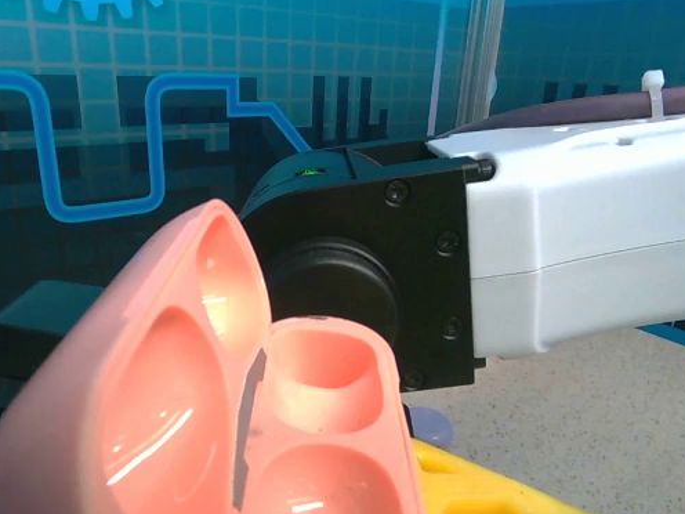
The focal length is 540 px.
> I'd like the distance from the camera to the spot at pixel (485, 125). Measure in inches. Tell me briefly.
Estimated at 6.9 inches.
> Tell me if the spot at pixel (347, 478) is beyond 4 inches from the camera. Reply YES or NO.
NO.
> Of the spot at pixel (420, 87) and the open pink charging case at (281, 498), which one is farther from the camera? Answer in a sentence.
The spot at pixel (420, 87) is further.
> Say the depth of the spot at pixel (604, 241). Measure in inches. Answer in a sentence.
The camera is 5.3 inches from the spot at pixel (604, 241).
